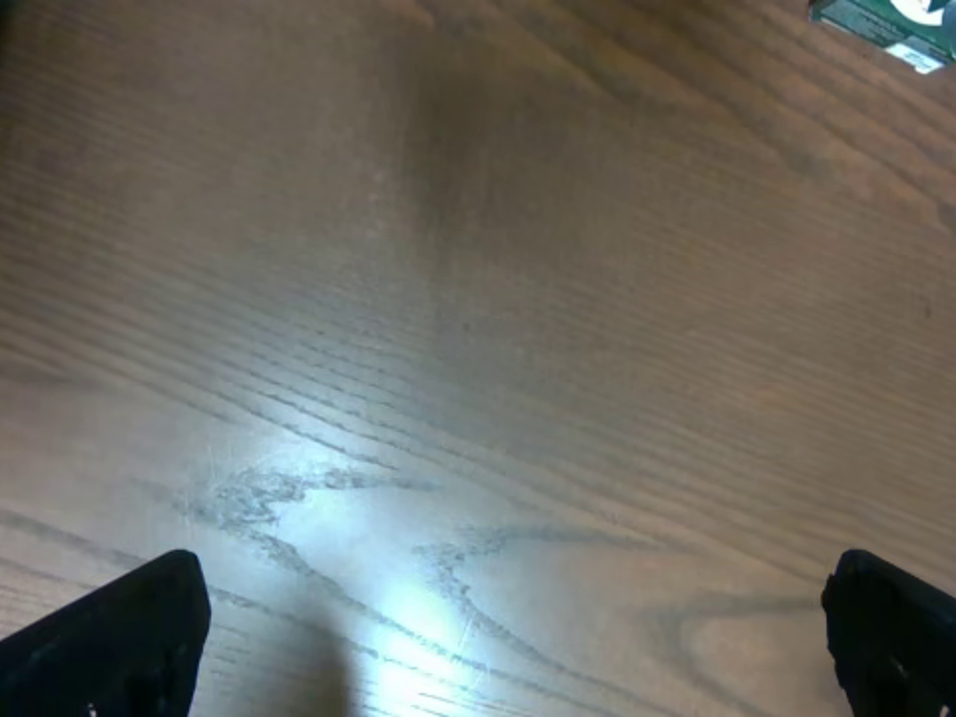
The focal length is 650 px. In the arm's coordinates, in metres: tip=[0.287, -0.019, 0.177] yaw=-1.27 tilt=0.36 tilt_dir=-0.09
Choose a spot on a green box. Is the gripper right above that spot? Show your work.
Green box: at (925, 30)
Going straight down, the gripper lands at: (445, 385)
Offset right in the image ≈ 0.190 m
Offset up in the image ≈ 0.147 m
Image right, in the arm's axes = (cos(yaw), sin(yaw)) = (cos(-1.27), sin(-1.27)) = (0.296, -0.955)
Image up, in the arm's axes = (-sin(yaw), cos(yaw)) = (0.955, 0.296)
Move = offset right × image right + offset up × image up = 0.190 × (0.296, -0.955) + 0.147 × (0.955, 0.296) = (0.197, -0.138) m
Target = tip + move = (0.287, -0.019) + (0.197, -0.138) = (0.484, -0.157) m
Distance to move = √(0.197² + (-0.138)²) = 0.241 m
Lined up (within 0.02 m)? 0.241 ≥ 0.02, so no
